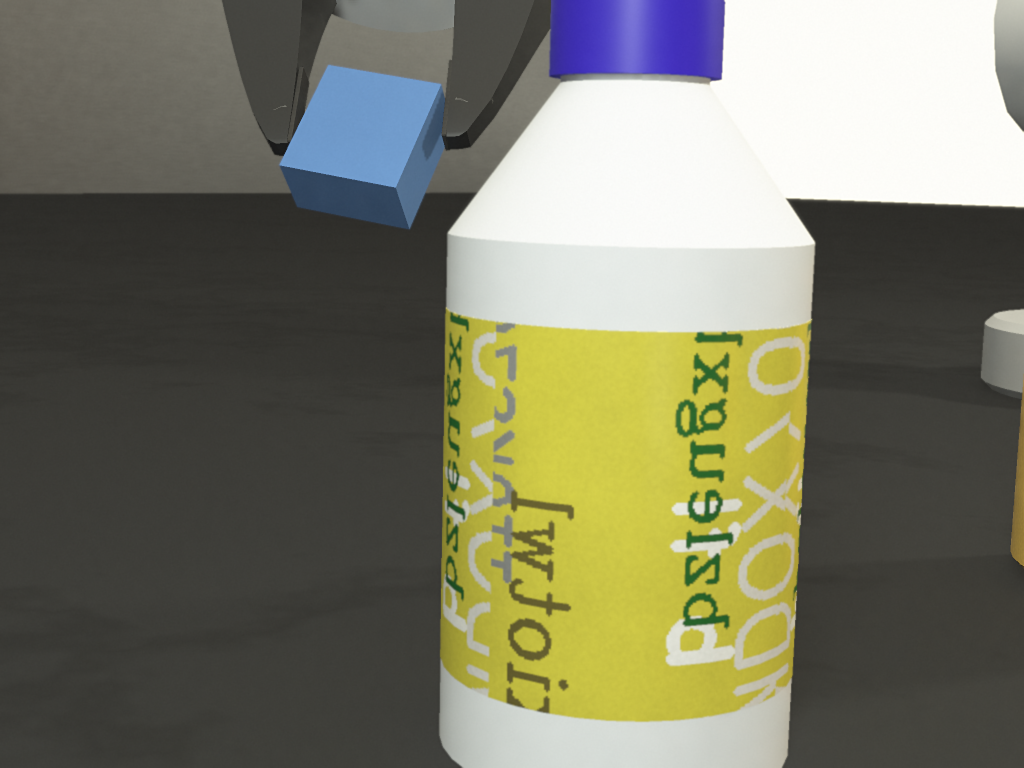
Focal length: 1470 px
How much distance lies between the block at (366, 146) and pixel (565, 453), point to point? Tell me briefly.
Roughly 14.4 cm in a straight line.
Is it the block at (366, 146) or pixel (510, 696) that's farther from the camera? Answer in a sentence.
The more distant is the block at (366, 146).
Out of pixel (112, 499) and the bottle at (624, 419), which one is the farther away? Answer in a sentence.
Pixel (112, 499) is farther.
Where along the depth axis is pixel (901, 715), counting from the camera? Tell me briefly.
Estimated at 28.5 cm.
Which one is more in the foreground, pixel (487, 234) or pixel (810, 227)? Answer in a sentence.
Pixel (487, 234) sits closer.
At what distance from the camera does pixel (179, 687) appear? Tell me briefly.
Roughly 29.1 cm.
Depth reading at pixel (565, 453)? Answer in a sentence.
The depth is 23.4 cm.
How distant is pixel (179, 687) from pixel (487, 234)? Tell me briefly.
Around 11.7 cm, point to point.
